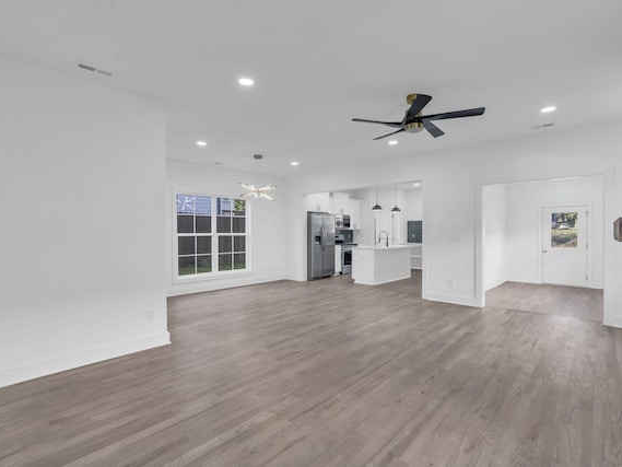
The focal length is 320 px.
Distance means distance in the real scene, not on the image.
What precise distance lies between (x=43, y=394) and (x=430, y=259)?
565cm

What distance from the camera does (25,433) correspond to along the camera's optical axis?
2.21 m

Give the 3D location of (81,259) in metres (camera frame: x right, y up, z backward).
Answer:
(-2.26, -0.26, -3.24)

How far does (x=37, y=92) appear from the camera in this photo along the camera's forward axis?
3034 mm

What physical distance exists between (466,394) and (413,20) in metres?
2.93

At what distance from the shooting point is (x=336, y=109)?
404 cm

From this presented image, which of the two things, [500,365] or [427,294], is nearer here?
[500,365]

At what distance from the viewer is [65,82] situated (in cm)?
317

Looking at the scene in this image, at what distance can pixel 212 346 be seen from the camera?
379 cm

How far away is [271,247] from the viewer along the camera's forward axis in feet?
28.4

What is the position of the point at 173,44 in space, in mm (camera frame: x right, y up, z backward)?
(-1122, 1545, -2666)

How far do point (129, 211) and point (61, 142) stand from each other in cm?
85

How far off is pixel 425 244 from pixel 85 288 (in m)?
5.30

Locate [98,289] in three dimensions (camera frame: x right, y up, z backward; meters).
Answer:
(-2.16, -0.57, -3.35)

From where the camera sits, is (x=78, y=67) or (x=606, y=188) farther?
(x=606, y=188)

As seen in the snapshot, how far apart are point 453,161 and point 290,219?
4502 mm

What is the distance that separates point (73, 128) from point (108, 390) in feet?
8.11

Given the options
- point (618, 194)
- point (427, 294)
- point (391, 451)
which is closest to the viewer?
point (391, 451)

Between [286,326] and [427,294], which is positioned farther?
[427,294]

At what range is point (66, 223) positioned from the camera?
3170 mm

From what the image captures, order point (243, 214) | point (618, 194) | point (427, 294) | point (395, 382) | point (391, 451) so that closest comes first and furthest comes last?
point (391, 451) < point (395, 382) < point (618, 194) < point (427, 294) < point (243, 214)

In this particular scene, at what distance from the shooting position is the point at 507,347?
3638 mm

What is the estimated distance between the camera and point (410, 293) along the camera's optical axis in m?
6.69
